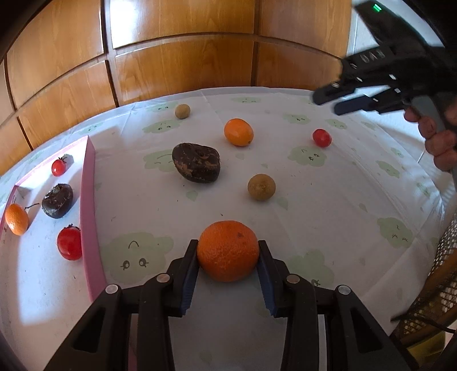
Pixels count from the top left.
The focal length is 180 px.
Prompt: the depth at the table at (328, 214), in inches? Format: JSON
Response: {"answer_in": 5.9}

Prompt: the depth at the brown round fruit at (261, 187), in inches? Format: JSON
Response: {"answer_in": 5.7}

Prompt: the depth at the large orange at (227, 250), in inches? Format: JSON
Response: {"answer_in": 3.6}

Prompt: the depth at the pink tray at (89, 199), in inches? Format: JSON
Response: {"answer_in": 5.3}

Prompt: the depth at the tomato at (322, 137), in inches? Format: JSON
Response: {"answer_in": 8.7}

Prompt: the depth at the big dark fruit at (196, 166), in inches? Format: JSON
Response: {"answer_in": 5.9}

